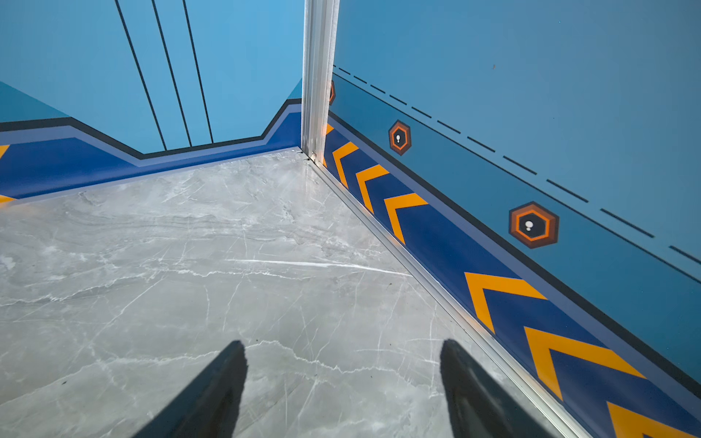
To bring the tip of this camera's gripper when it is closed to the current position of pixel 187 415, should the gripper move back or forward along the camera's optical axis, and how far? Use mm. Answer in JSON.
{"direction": "back", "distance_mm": 32}

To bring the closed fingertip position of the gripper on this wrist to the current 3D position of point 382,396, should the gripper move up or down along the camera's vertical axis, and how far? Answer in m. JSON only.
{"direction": "down", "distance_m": 0.103}

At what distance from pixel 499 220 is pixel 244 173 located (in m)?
0.382

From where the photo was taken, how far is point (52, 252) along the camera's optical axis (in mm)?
269

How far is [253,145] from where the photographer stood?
49.5 centimetres

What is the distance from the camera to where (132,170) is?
39.8 cm

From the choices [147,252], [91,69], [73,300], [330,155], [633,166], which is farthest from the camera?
[330,155]

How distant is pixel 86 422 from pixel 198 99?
0.385 meters

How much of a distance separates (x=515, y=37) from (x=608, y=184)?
145 millimetres

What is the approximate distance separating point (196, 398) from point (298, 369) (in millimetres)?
178

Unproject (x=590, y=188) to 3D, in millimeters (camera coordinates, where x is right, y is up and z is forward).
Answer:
(215, 19, 213)

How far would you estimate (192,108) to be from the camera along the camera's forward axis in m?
0.399

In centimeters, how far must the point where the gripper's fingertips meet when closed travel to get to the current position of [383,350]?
17.6

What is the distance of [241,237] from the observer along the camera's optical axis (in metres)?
0.321

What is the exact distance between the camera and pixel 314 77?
1.493 feet

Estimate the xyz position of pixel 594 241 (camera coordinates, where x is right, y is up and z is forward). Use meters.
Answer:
(0.225, -0.025, 0.220)

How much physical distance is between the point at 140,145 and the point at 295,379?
0.400m

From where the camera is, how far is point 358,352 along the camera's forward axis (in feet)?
0.792

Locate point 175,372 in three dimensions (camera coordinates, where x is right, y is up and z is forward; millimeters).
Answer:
(-141, -127, 209)

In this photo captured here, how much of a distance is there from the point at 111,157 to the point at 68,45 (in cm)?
13.8

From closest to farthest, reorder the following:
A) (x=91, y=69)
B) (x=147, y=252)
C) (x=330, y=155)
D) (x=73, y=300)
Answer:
(x=73, y=300) < (x=147, y=252) < (x=91, y=69) < (x=330, y=155)

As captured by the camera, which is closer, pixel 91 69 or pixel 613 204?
pixel 613 204

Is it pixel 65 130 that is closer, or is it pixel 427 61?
pixel 427 61

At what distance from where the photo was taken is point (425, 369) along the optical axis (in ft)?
0.786

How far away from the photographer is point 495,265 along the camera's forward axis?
11.71 inches

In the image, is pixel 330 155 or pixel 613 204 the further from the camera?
pixel 330 155

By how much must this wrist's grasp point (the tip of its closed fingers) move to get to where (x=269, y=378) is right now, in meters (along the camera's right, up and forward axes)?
(-0.062, -0.086, 0.121)
